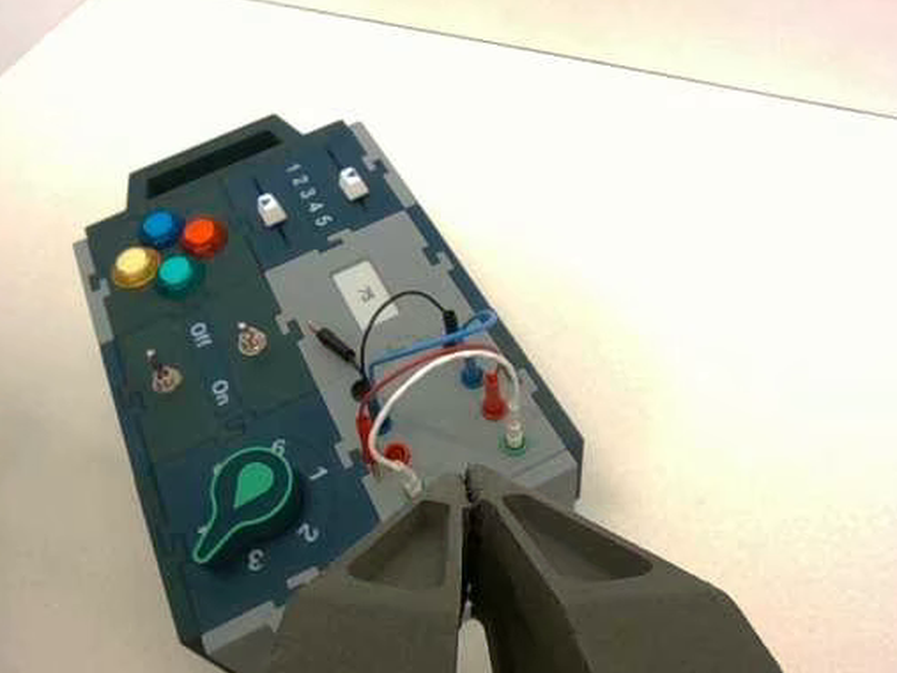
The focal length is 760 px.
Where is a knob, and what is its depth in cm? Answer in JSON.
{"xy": [248, 507], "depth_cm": 36.5}
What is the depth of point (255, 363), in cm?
43.9
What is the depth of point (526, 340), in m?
0.508
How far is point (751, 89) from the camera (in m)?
0.597
